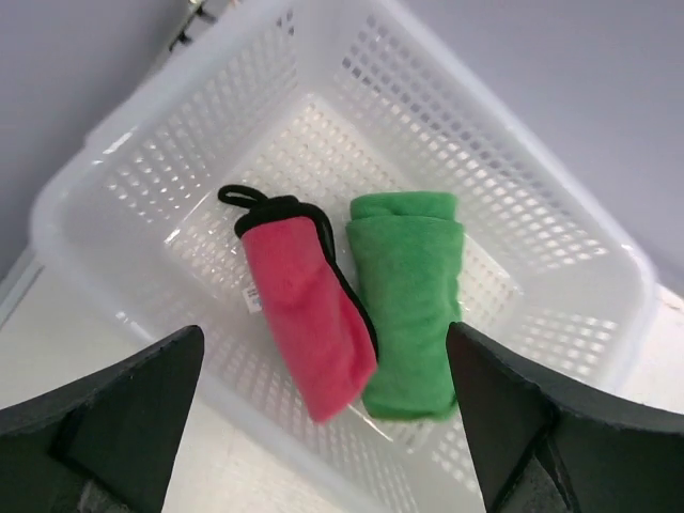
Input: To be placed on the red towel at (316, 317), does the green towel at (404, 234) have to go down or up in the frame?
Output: Down
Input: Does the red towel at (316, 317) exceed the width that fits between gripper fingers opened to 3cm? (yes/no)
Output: Yes
